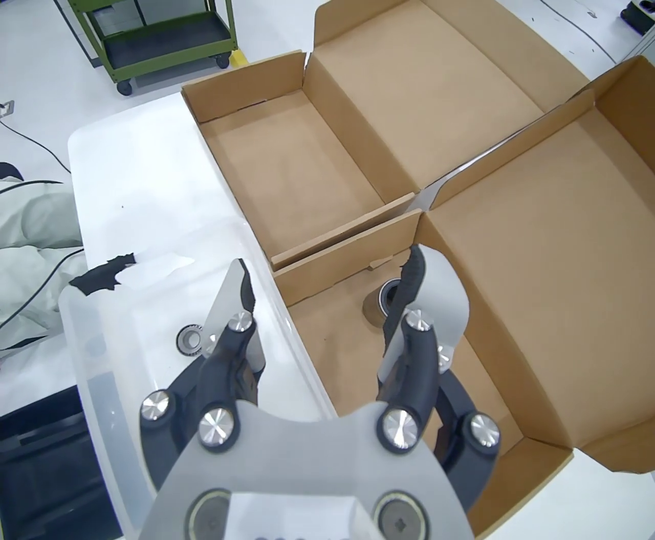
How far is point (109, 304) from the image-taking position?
1.021ft

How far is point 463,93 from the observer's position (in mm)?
326

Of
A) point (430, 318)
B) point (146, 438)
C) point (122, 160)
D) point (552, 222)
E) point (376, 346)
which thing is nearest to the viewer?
point (146, 438)

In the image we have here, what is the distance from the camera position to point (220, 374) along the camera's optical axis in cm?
7.1

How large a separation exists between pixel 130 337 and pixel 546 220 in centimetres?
49.6

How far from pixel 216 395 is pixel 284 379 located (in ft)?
0.835

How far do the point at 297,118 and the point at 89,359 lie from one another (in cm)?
43.3

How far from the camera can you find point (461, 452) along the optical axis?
0.060 meters

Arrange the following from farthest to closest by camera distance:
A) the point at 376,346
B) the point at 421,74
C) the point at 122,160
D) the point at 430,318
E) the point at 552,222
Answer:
1. the point at 122,160
2. the point at 421,74
3. the point at 376,346
4. the point at 552,222
5. the point at 430,318

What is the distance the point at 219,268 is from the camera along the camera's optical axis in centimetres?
33.5

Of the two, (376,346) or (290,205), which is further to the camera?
(290,205)

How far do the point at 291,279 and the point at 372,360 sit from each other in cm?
14.4

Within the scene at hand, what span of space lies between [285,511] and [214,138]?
464 millimetres

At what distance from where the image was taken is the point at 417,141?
0.324 m

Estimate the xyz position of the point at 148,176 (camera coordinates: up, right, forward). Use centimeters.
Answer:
(13.0, -27.0, 37.6)

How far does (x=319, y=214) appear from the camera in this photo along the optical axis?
14.31 inches

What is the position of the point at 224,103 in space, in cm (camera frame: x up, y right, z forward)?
(25.8, -15.7, 39.6)

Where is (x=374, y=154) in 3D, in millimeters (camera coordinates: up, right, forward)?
(153, 79, 354)

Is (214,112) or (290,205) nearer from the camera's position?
(290,205)

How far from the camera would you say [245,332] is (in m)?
0.084

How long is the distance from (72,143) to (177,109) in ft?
0.616

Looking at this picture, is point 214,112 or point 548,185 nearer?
point 548,185

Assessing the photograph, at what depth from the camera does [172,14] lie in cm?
120.4
